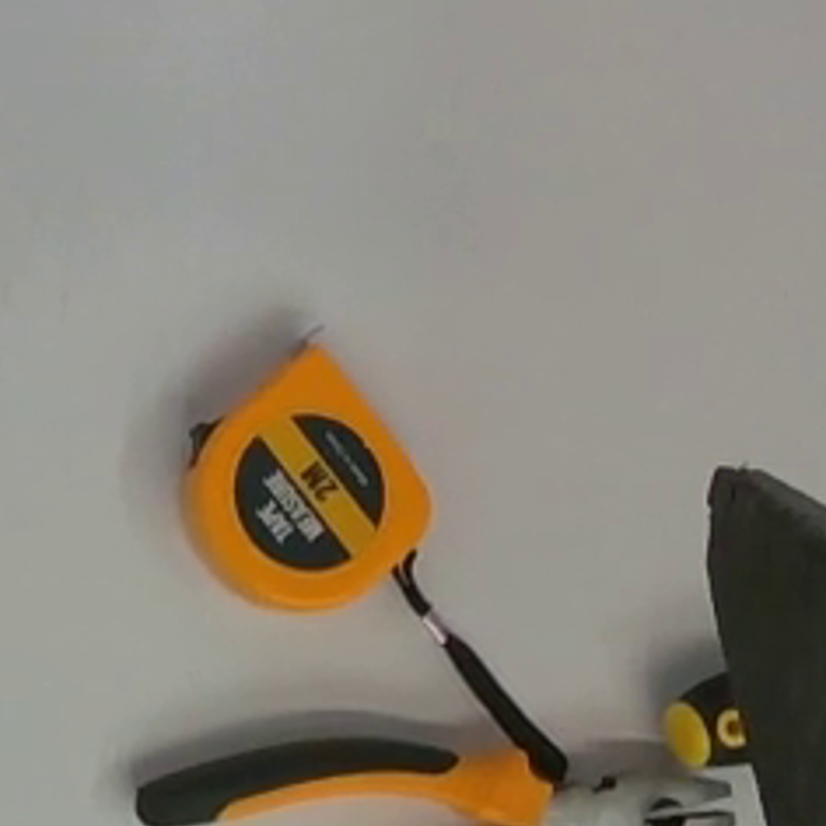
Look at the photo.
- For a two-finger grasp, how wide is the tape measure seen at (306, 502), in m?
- 0.059 m or so.
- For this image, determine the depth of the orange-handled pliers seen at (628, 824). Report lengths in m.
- The depth is 0.366 m.
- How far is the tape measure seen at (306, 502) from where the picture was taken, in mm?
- It's roughly 353 mm from the lens.
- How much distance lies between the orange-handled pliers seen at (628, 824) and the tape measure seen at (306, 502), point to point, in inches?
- Somewhere around 4.9 in.
